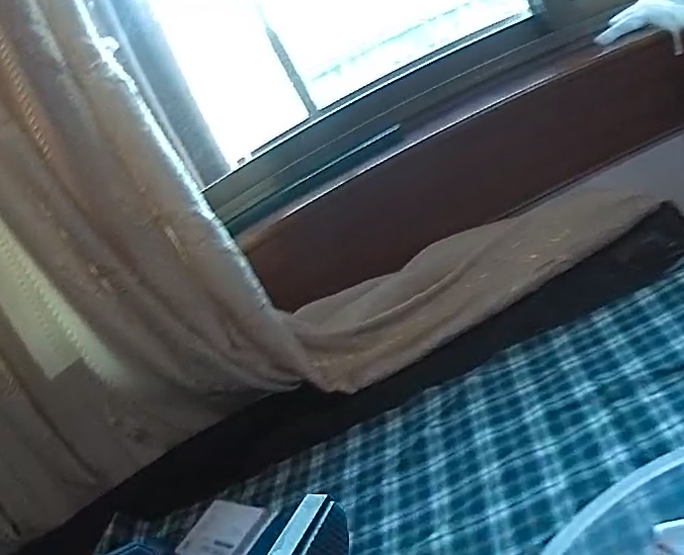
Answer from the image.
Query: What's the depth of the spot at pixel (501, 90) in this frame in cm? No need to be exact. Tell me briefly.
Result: Somewhere near 62 cm.
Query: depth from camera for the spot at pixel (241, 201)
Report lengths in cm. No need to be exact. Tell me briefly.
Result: Close to 75 cm.
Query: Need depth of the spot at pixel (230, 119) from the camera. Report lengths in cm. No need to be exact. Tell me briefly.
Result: Roughly 78 cm.
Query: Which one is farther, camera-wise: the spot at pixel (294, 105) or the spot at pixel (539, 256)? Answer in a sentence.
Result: The spot at pixel (294, 105) is further.
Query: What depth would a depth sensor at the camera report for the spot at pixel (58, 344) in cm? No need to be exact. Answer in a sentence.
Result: Its depth is about 68 cm.
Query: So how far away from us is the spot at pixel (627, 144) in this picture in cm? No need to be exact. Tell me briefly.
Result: 60 cm or so.
